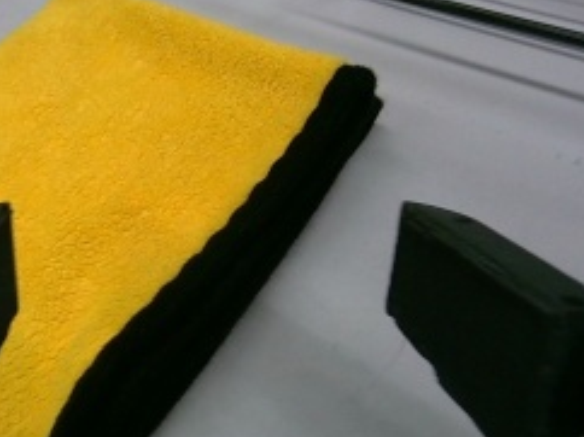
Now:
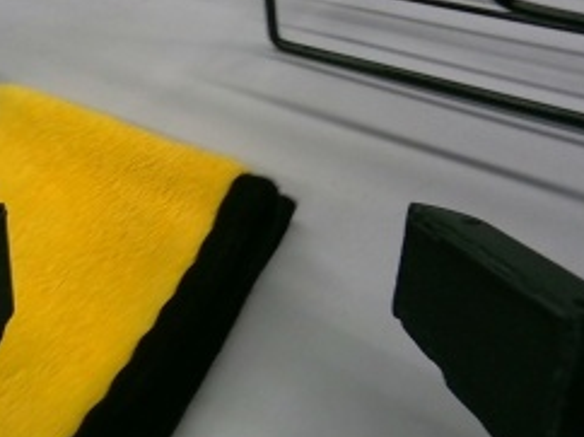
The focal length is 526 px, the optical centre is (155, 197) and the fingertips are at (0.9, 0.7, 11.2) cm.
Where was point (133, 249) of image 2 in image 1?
[242, 126]
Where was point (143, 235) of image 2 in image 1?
[250, 115]
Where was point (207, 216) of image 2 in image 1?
[312, 98]
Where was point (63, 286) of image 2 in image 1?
[179, 151]
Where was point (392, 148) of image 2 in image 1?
[467, 72]
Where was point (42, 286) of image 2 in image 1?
[159, 151]
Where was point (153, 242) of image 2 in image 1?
[260, 121]
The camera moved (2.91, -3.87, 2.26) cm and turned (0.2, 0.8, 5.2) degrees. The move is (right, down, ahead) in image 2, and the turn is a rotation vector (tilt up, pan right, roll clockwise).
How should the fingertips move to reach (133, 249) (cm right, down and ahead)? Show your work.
In image 1: (242, 126)
Lens distortion: small
Without the rotation = (242, 126) rotated by (-0.2, -0.8, -5.2) degrees = (228, 121)
Disparity in y = 121 - 249 = -128 px
Pixels from centre = 121 - 197 = -76 px
Depth = (focal length * move down - pixels from centre * move ahead) / disparity = (526 * (-3.87) - (-76) * 2.26) / (-128) = (-2035.62 - (-171.76)) / (-128) = -1863.86 / (-128) = 14.6 cm
Right of the camera = (x - centre x) * depth / focal length = (133 - 155) * 14.6 / 526 = -0.6 cm
Down from the camera = (y - centre y) * depth / focal length = (249 - 197) * 14.6 / 526 = 1.4 cm
Offset = (right, down, depth) - fingertips = (-0.6, 1.4, 14.6) - (0.9, 0.7, 11.2) = (-1.5, 0.7, 3.4) cm
Between the fingers? no
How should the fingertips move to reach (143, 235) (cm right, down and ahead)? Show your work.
In image 1: (250, 115)
Lens distortion: small
Without the rotation = (250, 115) rotated by (-0.2, -0.8, -5.2) degrees = (235, 109)
Disparity in y = 109 - 235 = -126 px
Pixels from centre = 109 - 197 = -88 px
Depth = (focal length * move down - pixels from centre * move ahead) / disparity = (526 * (-3.87) - (-88) * 2.26) / (-126) = (-2035.62 - (-198.88)) / (-126) = -1836.74 / (-126) = 14.6 cm
Right of the camera = (x - centre x) * depth / focal length = (143 - 155) * 14.6 / 526 = -0.3 cm
Down from the camera = (y - centre y) * depth / focal length = (235 - 197) * 14.6 / 526 = 1.1 cm
Offset = (right, down, depth) - fingertips = (-0.3, 1.1, 14.6) - (0.9, 0.7, 11.2) = (-1.2, 0.4, 3.4) cm
Between the fingers? no
